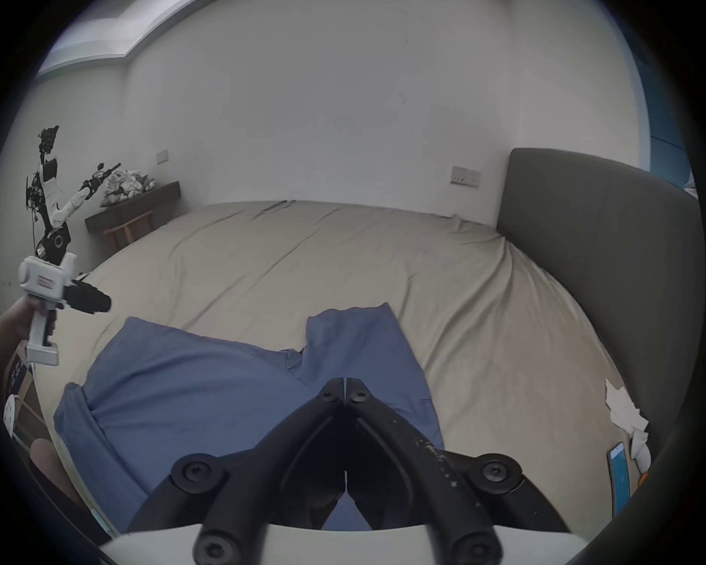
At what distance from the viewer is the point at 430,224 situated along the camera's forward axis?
0.963 metres

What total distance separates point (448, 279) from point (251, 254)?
58.7cm

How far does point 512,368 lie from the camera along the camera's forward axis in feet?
1.009

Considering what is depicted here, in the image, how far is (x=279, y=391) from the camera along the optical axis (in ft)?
0.898

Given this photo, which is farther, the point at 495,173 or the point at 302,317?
the point at 495,173

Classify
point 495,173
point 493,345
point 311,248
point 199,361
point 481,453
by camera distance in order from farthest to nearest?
point 495,173 > point 311,248 > point 493,345 > point 199,361 > point 481,453

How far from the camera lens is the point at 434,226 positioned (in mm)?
944

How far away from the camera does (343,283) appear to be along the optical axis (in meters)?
0.514

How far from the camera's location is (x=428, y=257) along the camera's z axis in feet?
2.166

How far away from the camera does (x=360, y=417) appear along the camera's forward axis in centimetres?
7.3

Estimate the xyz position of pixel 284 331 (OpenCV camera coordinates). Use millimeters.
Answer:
(-125, 90, 375)

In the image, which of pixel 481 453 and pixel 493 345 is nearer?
pixel 481 453

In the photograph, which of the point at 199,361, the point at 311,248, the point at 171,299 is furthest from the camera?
the point at 311,248

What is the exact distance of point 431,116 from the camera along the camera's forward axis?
34.02 inches

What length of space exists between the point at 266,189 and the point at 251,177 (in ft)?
0.439

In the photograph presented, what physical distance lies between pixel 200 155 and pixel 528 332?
6.236ft

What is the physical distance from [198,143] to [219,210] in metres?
0.582

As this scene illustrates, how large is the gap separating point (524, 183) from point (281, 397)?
1.236 meters

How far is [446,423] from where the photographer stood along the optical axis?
238 mm

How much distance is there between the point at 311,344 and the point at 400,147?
108.8cm

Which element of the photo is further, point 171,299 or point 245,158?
point 245,158

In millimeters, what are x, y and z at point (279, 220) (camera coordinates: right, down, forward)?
(-329, -278, 907)

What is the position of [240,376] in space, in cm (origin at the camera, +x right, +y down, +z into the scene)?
(-17.4, 14.5, 28.6)
